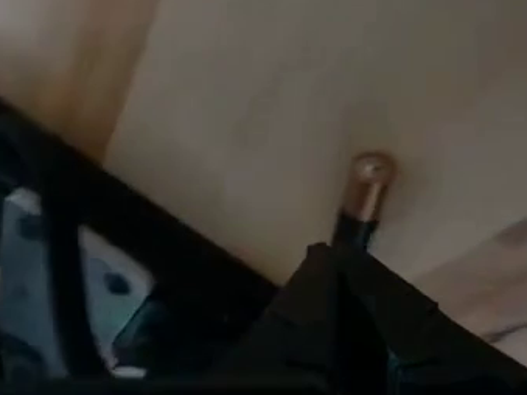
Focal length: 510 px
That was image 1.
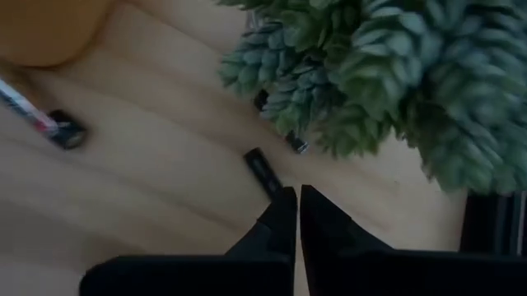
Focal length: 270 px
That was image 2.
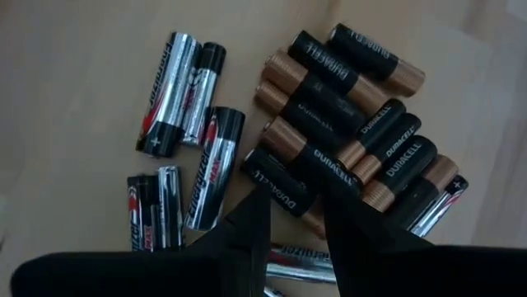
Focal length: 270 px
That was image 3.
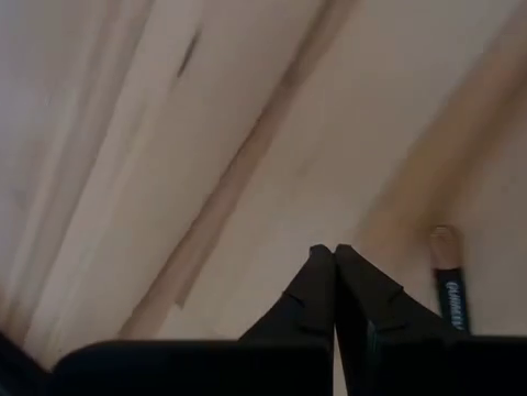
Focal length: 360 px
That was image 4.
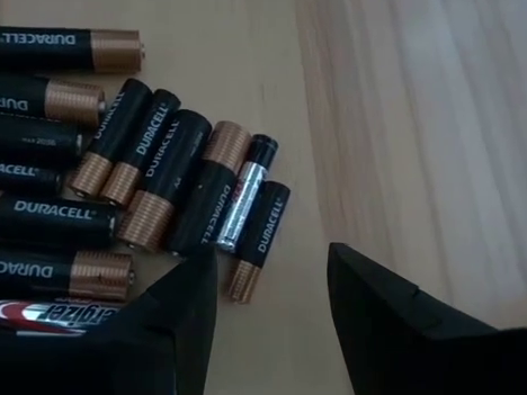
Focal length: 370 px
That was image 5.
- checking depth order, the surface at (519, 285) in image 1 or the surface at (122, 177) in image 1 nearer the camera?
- the surface at (519, 285) in image 1
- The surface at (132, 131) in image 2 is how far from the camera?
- 13.9 cm
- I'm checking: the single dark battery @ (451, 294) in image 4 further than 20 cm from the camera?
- nope
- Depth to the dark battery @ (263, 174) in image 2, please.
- 15.0 cm
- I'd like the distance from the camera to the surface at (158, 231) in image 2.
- 13.2 cm
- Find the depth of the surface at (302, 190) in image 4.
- 13.7 cm
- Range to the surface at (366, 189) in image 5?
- 15.0 cm
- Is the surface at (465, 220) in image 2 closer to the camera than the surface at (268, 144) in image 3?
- nope
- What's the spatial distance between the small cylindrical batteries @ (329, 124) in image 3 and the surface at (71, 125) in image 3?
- 10.6 cm
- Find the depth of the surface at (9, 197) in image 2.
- 11.9 cm
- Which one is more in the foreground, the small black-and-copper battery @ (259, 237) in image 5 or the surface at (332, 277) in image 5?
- the surface at (332, 277) in image 5
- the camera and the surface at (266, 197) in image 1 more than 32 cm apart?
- nope
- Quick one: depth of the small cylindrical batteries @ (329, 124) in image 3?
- 11.7 cm
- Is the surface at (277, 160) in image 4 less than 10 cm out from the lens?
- nope
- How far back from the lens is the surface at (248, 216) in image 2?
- 14.6 cm
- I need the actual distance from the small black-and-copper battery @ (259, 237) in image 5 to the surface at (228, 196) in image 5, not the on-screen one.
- 1.8 cm
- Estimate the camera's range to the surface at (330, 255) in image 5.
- 10.2 cm
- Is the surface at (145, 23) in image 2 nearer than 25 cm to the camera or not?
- yep
